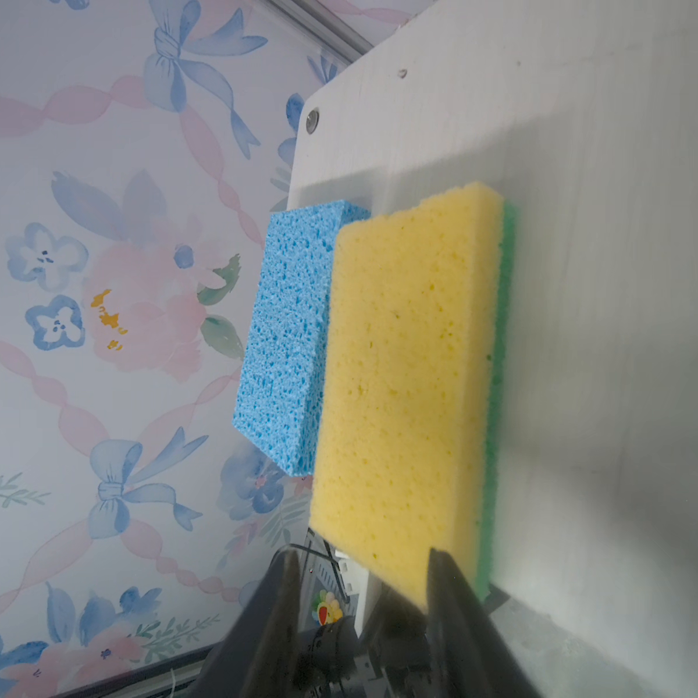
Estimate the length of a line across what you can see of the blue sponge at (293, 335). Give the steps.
Actual size ≈ 12.1 cm
Opposite edges: (267, 455), (322, 204)
Size in pixels = √((322 - 267)² + (455 - 204)²) = 257 px
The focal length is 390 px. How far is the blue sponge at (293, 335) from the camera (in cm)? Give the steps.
Distance = focal length × actual size / size in pixels = 390 × 12.1 / 257 = 18.4 cm
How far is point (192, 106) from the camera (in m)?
0.524
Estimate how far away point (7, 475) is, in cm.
47.0
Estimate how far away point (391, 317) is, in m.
0.136
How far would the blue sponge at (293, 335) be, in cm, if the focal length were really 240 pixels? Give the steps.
Distance = focal length × actual size / size in pixels = 240 × 12.1 / 257 = 11.3 cm
